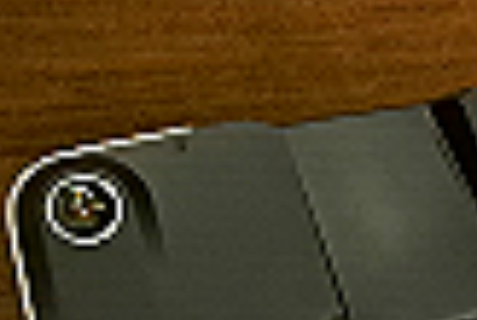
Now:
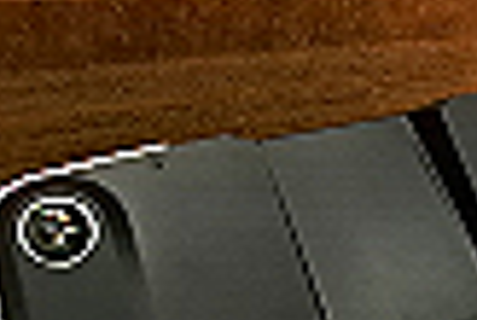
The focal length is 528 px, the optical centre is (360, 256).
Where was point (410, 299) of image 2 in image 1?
[426, 286]
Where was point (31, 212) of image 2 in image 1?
[60, 189]
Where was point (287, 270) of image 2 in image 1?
[307, 252]
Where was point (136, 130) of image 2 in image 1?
[155, 113]
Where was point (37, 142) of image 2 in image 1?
[58, 122]
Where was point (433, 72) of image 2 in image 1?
[451, 61]
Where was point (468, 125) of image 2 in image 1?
out of view
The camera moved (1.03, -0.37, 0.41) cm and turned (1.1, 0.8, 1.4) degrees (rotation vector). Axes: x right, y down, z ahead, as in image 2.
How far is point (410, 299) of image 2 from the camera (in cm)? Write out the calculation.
In image 1: (426, 286)
Lens distortion: small
With the camera's turn undone = (426, 286) rotated by (-1.1, -0.8, -1.4) degrees = (419, 295)
Shift in x = 419 - 410 = 9 px, too small to triangulate
Depth by eye ~ 50.3 cm
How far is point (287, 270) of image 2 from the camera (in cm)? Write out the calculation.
In image 1: (307, 252)
Lens distortion: small
With the camera's turn undone = (307, 252) rotated by (-1.1, -0.8, -1.4) degrees = (300, 264)
Shift in x = 300 - 287 = 13 px
Pixels from centre = 300 - 360 = -60 px
Depth = (focal length * move right - pixels from centre * move ahead) / shift = (528 * 1.03 - (-60) * 0.41) / 13 = (543.84 - (-24.6)) / 13 = 568.44 / 13 = 43.7 cm
